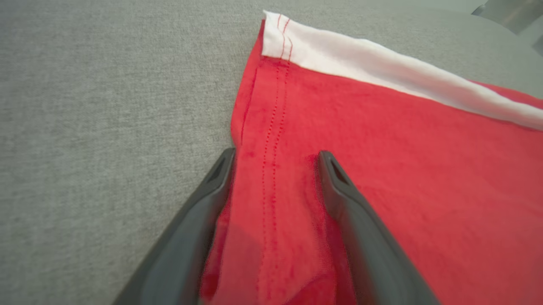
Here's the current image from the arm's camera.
Q: Which is closer to where the photo was taken from, the point at 403,142 or the point at 70,96?
[A] the point at 70,96
[B] the point at 403,142
A: [A]
Q: Could you check if the point at 145,133 is closer to the camera than 200 millimetres?
[A] Yes
[B] No
A: [A]
Q: If I'm looking through this camera, how far away is the point at 337,223?
[A] 80 millimetres
[B] 173 millimetres
A: [A]
Q: What's the range from the camera to the point at 332,101?
[A] 122 millimetres
[B] 72 millimetres
A: [A]
Q: Compute the norm of the vector from the point at 390,199 to the point at 438,228.
[A] 55 millimetres
[B] 26 millimetres
[C] 118 millimetres
A: [B]
Q: i need the depth for the point at 390,199
[A] 184 millimetres
[B] 27 millimetres
[C] 51 millimetres
[D] 97 millimetres
A: [D]
